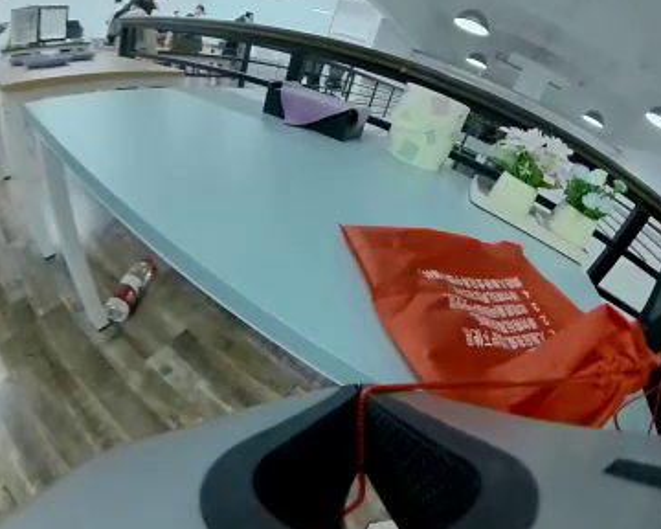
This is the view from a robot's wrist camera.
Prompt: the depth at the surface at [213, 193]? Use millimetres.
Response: 296 mm.

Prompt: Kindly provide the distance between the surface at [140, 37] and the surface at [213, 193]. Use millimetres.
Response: 2125 mm.

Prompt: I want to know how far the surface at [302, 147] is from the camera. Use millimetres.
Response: 506 mm.

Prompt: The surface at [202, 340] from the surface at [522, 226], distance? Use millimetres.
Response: 1030 mm.

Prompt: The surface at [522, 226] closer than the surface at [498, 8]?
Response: Yes.

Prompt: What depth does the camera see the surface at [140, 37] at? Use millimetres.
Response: 1343 mm.

